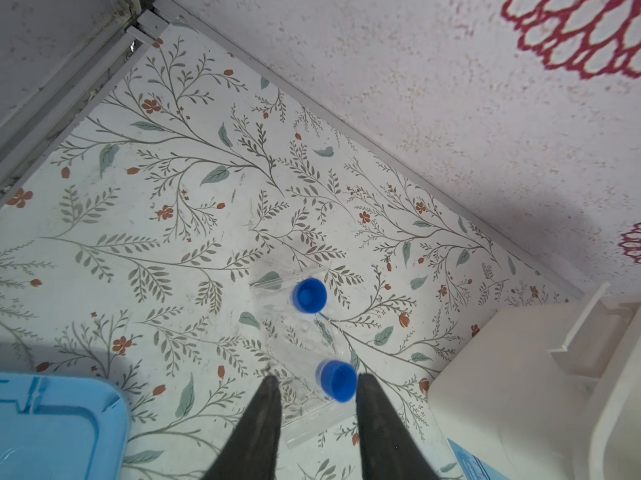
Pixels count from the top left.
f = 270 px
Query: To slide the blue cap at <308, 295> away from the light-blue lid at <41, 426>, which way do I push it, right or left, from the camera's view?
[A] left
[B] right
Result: [B]
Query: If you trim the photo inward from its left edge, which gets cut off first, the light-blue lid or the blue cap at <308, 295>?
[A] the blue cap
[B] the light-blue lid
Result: [B]
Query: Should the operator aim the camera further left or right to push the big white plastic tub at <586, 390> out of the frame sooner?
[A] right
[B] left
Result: [B]
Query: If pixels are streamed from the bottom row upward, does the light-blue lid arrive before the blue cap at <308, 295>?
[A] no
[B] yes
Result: [B]
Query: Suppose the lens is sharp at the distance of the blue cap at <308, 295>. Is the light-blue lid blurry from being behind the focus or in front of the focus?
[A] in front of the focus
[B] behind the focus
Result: [B]
